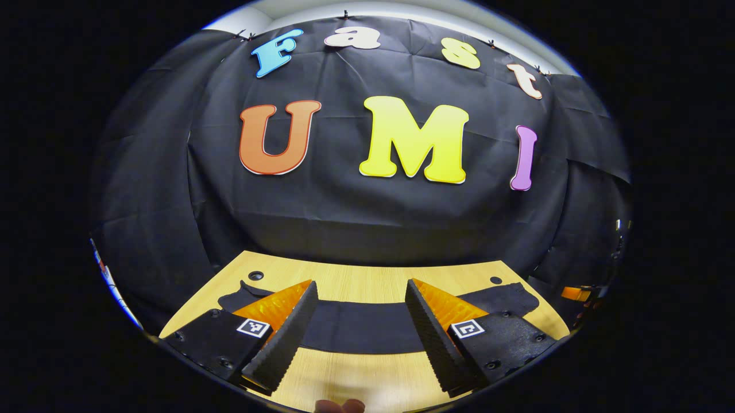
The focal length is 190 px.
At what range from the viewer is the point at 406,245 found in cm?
63.7

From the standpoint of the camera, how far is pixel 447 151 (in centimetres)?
55.3

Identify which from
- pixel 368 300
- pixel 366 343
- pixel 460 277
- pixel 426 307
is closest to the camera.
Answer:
pixel 426 307

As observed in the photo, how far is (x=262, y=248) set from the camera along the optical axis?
654 mm

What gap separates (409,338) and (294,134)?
72.7 centimetres

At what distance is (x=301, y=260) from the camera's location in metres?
0.63

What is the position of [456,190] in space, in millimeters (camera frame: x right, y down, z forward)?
(312, -80, 583)

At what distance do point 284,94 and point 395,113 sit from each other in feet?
1.37

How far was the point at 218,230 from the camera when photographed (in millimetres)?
617

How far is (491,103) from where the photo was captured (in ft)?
1.62

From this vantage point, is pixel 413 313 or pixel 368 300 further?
pixel 368 300

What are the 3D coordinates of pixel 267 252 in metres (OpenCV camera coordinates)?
(-0.407, 0.195, 0.658)

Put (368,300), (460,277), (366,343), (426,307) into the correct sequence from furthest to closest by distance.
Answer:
(460,277) > (368,300) > (366,343) > (426,307)

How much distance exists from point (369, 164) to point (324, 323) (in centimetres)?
51.7

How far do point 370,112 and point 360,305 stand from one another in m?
0.65

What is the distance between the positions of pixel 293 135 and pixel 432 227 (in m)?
0.60

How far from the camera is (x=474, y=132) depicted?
0.53 meters

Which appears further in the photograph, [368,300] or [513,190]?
[513,190]

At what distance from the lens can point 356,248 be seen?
0.64 meters

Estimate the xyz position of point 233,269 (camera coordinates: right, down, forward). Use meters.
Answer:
(-0.455, 0.232, 0.479)

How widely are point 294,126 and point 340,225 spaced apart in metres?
0.42

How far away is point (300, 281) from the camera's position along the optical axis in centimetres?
49.9

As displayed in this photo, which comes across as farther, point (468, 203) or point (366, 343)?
point (468, 203)
